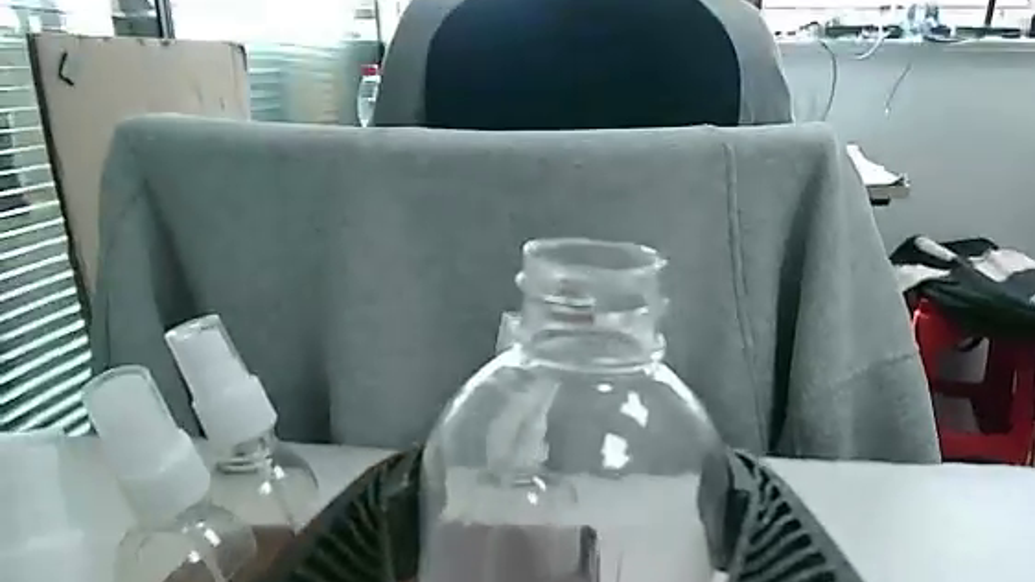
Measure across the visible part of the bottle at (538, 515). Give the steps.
True size ≈ 4.2 cm
Opposite edges: (423, 511), (703, 522)
Size in the image = √((703 - 423)² + (522 - 511)²) = 280 px
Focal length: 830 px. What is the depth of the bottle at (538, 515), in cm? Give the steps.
Distance = focal length · true size / size in the image = 830 · 4.2 / 280 = 12.4 cm
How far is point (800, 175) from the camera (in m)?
0.483
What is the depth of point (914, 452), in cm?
55.8
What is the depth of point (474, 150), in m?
0.487
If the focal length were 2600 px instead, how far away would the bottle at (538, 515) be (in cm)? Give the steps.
Distance = focal length · true size / size in the image = 2600 · 4.2 / 280 = 39.0 cm
